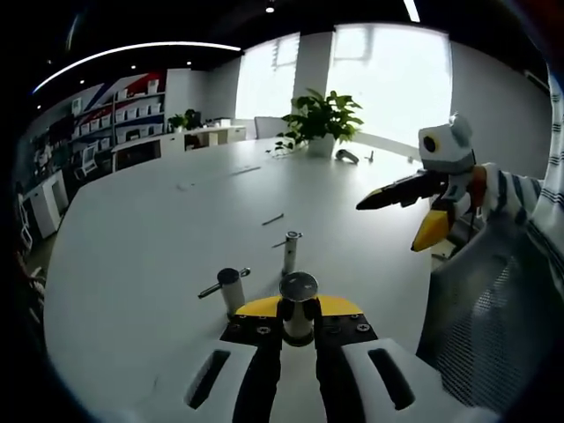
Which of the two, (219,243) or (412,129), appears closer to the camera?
(219,243)

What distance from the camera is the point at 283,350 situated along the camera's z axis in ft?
0.47

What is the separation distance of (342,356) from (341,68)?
3.08 metres

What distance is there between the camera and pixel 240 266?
0.24 meters

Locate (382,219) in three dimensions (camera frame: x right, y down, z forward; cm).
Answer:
(19.3, 0.9, 39.0)

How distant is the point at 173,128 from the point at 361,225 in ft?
11.11

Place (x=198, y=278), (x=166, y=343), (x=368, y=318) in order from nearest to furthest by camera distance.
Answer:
(x=166, y=343)
(x=368, y=318)
(x=198, y=278)

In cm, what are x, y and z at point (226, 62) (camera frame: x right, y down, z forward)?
(-178.9, -398.4, 336.1)

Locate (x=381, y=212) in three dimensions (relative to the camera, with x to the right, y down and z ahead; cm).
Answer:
(20.7, -0.8, 42.2)

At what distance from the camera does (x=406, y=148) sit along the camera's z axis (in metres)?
2.01

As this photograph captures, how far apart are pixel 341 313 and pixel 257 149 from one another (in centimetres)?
98.7

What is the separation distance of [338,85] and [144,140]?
304.9cm

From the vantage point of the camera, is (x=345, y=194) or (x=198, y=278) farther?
(x=345, y=194)

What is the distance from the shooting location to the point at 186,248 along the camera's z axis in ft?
0.82

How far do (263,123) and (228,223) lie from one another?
1569mm

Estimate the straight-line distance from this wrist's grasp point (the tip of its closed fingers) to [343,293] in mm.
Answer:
119

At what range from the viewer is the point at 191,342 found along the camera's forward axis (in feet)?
0.43

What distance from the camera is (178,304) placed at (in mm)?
166

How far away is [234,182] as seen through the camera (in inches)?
19.57

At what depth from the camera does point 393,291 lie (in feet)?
0.71

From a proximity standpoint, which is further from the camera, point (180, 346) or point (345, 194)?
point (345, 194)

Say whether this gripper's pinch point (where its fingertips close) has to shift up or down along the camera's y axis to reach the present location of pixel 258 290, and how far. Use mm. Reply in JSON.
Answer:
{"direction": "down", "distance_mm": 30}

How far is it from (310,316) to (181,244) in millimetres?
249

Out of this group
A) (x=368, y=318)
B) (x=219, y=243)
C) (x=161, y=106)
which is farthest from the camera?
(x=161, y=106)

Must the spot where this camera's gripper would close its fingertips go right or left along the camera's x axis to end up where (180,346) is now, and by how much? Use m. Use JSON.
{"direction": "left", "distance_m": 0.118}

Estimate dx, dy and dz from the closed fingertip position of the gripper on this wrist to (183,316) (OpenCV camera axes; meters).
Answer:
(-0.126, 0.052, 0.040)

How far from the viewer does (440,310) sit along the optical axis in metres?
0.18
